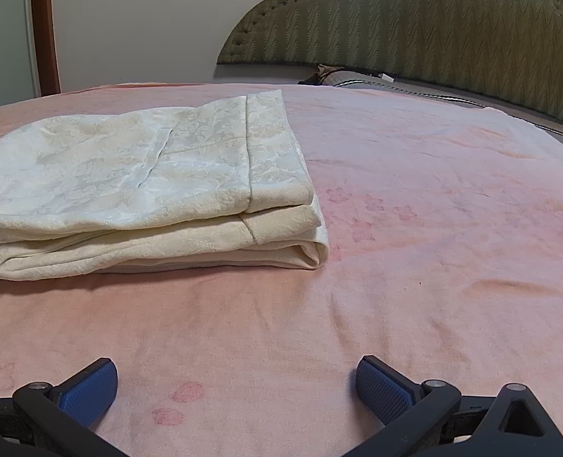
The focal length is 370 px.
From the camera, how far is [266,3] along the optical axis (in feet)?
4.08

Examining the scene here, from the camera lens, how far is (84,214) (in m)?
0.17

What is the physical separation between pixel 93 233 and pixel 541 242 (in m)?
0.31

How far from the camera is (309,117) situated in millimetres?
483

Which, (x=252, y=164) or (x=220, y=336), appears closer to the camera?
(x=220, y=336)

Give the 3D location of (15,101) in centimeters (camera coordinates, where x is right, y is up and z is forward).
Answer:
(-103.6, 55.8, 116.7)

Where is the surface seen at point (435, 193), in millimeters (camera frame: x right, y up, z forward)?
(131, 33, 300)

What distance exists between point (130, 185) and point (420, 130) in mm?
395

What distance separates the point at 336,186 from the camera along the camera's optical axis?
0.964 ft

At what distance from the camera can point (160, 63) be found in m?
1.38

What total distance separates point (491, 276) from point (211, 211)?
17.0 cm

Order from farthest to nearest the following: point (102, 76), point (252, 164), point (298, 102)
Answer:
1. point (102, 76)
2. point (298, 102)
3. point (252, 164)

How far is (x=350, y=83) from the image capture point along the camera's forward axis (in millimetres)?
1078

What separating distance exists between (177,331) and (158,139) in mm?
184

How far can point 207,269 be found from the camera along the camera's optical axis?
0.20 metres

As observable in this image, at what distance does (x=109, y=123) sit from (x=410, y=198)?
264mm

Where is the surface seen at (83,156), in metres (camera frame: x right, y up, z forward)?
(-0.153, 0.061, 0.263)

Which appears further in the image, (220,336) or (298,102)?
(298,102)

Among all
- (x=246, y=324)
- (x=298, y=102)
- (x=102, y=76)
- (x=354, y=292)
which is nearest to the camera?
(x=246, y=324)

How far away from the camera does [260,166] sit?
0.22 m

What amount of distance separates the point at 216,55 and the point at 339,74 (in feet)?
1.65

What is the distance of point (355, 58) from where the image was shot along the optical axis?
4.400 ft

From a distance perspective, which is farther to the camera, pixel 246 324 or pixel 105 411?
pixel 246 324
